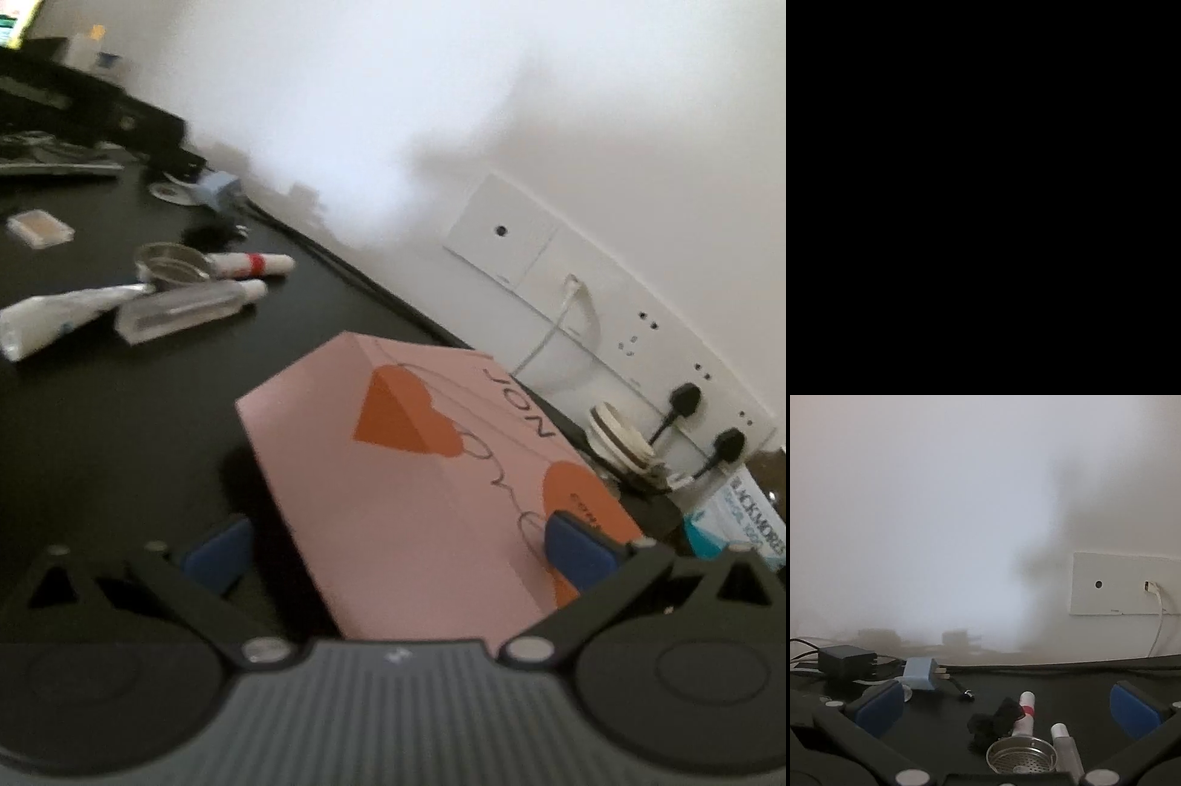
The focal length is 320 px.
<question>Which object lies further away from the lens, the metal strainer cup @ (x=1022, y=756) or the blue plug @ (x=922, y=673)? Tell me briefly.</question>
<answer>The blue plug.</answer>
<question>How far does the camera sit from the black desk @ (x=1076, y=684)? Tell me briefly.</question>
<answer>It's 0.375m away.</answer>
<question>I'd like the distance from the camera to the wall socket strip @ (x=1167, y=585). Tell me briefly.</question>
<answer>Its depth is about 0.451m.</answer>
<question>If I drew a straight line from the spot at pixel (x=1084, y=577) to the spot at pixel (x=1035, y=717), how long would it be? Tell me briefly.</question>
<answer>Just about 0.222m.</answer>
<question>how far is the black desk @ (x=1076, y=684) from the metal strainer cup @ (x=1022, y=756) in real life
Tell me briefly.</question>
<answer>~0.166m</answer>
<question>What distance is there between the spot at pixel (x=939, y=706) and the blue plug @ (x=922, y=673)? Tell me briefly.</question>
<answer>Close to 0.040m.</answer>
